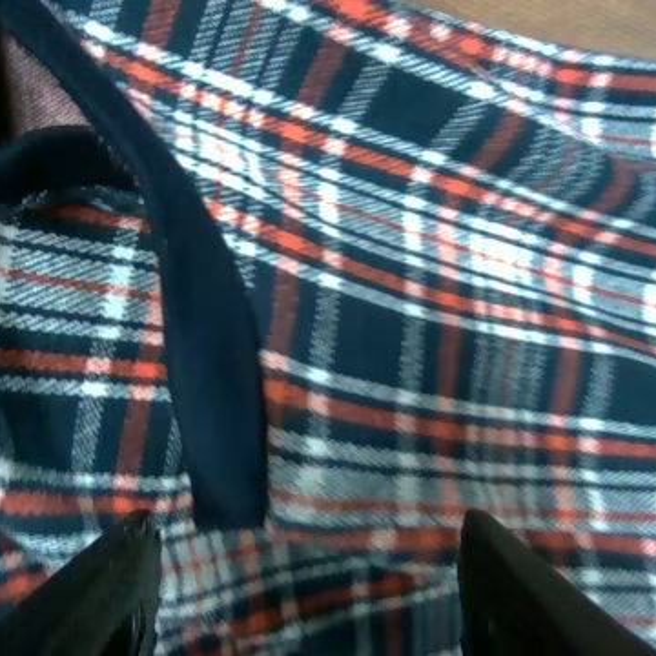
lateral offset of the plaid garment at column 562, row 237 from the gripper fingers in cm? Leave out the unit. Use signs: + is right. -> 7.8
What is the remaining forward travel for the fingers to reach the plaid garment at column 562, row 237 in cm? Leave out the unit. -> 10.8
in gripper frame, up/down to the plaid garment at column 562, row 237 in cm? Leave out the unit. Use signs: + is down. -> -1.6
